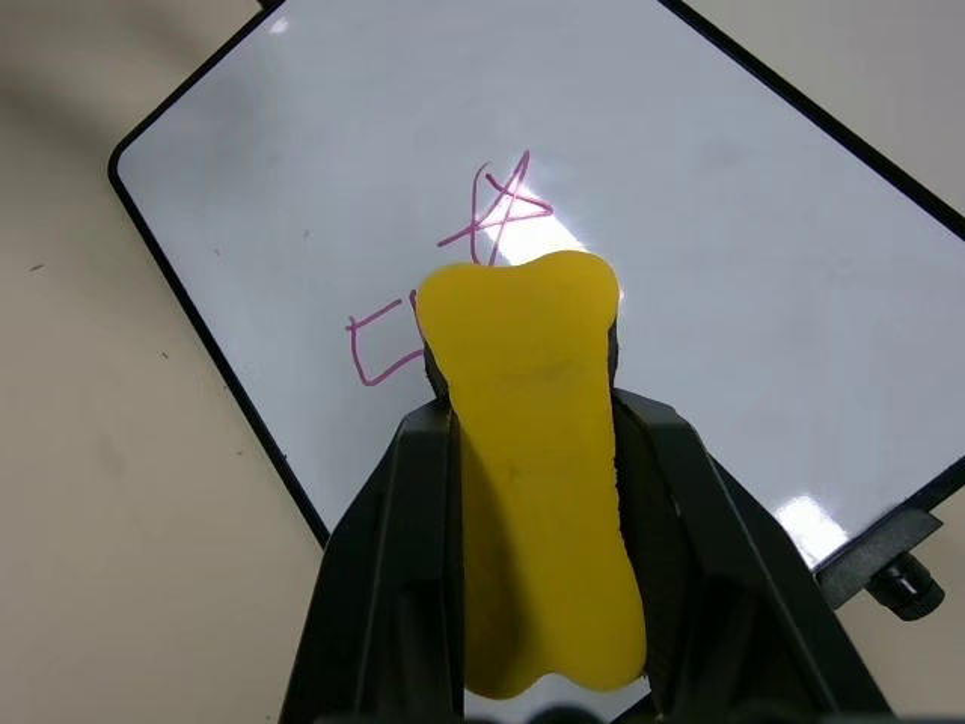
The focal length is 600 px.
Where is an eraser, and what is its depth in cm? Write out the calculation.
Pixel: (536, 453)
Edges: (514, 265), (549, 673)
Apparent size = √((549 - 514)² + (673 - 265)²) = 409 px
Actual size ≈ 6.0 cm
Distance = focal length · actual size / apparent size = 600 · 6.0 / 409 = 8.8 cm
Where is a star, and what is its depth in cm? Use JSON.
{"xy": [498, 211], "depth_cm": 18.8}
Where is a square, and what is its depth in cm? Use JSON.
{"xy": [385, 344], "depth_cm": 18.9}
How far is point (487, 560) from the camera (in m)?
0.082
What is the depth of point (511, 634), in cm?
8.0
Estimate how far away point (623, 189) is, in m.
0.179
